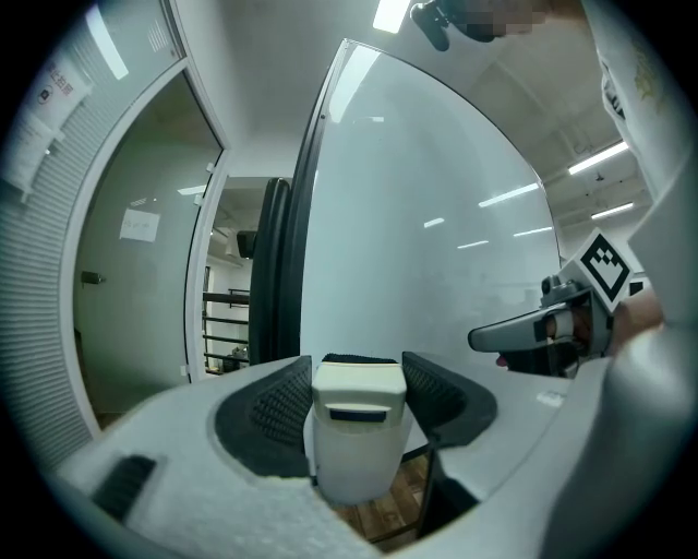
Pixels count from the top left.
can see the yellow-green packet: N
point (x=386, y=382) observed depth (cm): 8
